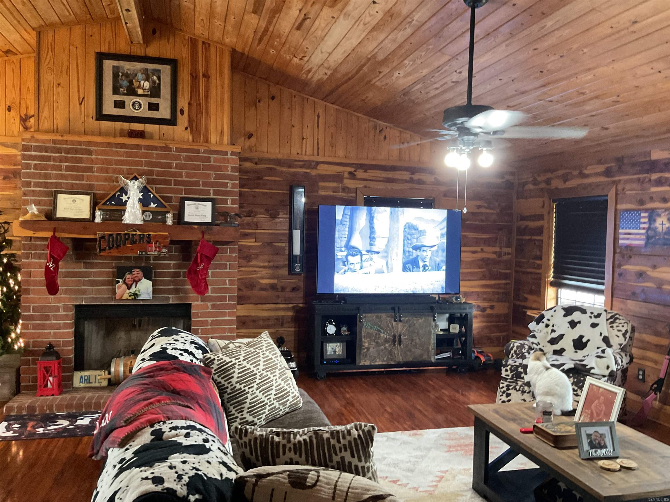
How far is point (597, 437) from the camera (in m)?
2.766
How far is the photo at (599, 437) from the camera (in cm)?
278.1
